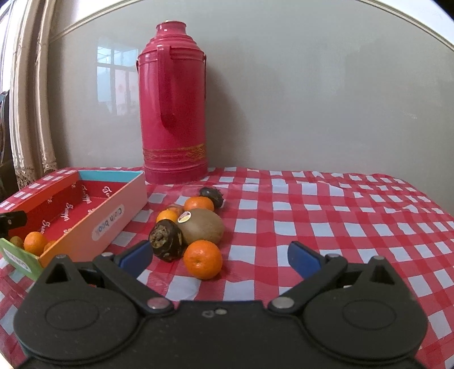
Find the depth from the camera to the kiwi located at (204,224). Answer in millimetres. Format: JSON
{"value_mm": 236}
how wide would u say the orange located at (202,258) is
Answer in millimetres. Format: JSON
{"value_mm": 36}
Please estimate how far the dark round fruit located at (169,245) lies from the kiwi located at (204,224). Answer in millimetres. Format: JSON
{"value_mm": 45}
